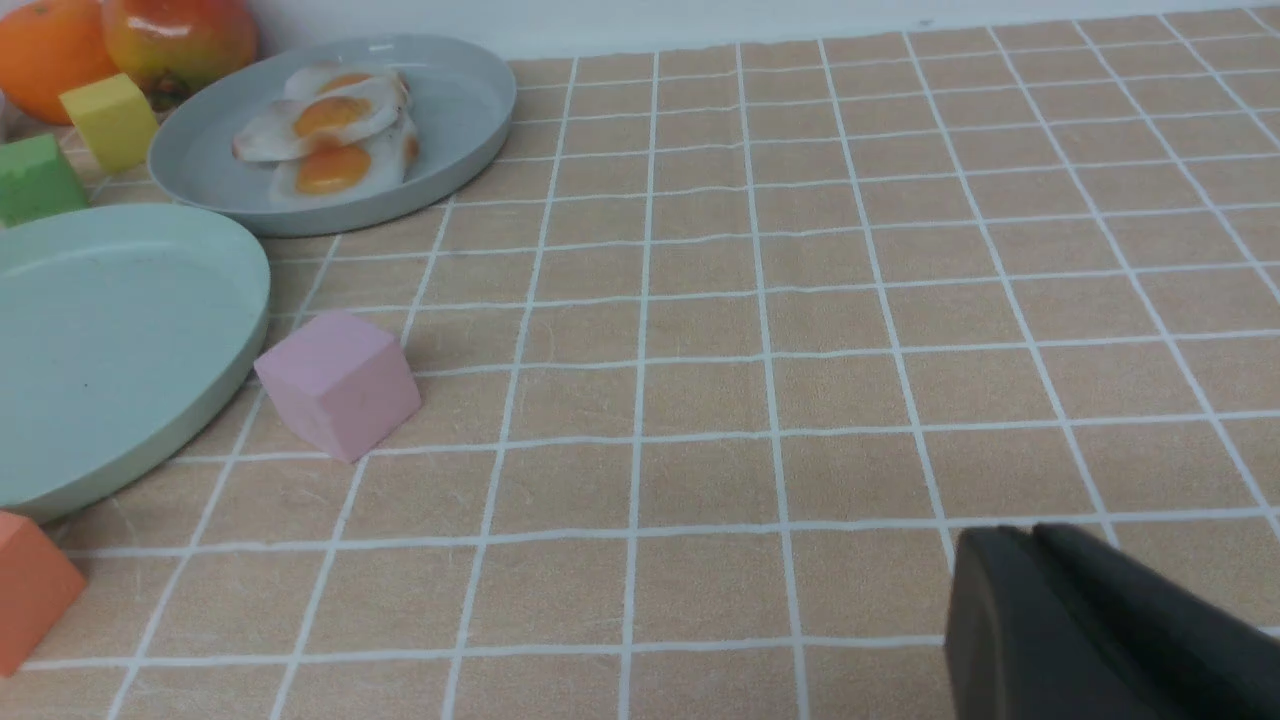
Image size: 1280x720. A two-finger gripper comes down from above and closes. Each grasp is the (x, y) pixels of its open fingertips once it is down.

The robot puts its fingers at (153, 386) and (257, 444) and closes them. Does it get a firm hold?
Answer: No

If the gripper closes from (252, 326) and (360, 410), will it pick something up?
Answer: No

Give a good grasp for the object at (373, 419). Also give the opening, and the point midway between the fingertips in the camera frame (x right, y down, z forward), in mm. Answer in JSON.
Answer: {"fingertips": [[249, 391], [464, 391]], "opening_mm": 82, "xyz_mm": [-111, 5, 332]}

